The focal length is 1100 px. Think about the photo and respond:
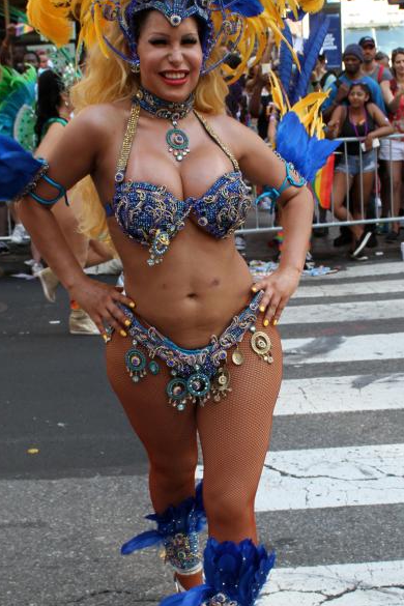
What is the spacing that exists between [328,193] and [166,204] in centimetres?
783

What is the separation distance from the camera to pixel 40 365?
7190 mm

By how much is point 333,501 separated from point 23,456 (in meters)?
1.62

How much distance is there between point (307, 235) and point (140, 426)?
0.79m

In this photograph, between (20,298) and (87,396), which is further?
(20,298)

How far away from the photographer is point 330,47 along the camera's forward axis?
1671cm

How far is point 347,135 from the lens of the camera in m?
11.1

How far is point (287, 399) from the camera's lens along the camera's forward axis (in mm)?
6208

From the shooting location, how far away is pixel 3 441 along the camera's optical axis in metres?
5.65

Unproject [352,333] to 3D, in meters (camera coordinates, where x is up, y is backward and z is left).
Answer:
(-0.21, -7.77, -1.06)

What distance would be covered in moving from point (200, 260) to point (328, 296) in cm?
605

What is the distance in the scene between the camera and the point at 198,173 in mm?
3142

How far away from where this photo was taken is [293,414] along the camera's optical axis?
19.4 feet

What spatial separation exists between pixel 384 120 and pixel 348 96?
43 centimetres

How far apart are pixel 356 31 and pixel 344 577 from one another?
66.8 ft

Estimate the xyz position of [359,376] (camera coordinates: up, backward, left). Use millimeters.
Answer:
(-440, -6641, -946)

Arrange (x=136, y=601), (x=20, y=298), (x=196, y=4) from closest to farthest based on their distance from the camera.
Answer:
(x=196, y=4) → (x=136, y=601) → (x=20, y=298)

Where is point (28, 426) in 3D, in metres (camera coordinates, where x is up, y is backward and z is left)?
(-0.66, -5.89, 0.93)

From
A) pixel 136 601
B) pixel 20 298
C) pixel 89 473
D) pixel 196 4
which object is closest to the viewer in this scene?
pixel 196 4

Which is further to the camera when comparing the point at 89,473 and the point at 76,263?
the point at 89,473

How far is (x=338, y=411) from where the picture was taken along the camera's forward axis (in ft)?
19.5

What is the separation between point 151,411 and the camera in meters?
3.21

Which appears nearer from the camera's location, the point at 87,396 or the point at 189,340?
the point at 189,340
